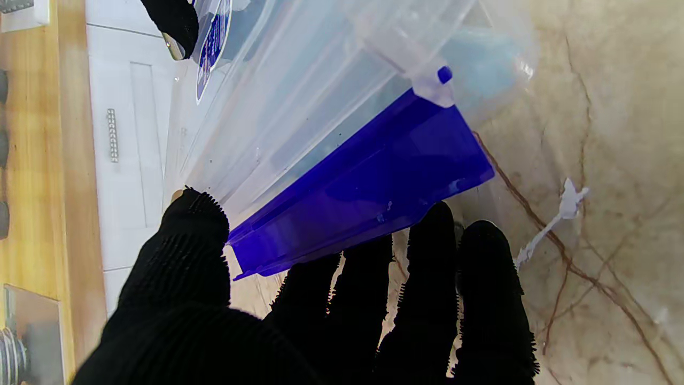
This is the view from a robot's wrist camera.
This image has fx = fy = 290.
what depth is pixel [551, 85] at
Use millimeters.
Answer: approximately 102 mm
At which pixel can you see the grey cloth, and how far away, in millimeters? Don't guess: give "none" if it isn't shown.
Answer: none
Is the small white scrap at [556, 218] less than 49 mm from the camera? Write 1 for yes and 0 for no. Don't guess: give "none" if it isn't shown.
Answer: 0
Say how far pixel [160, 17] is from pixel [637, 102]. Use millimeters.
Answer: approximately 203 mm
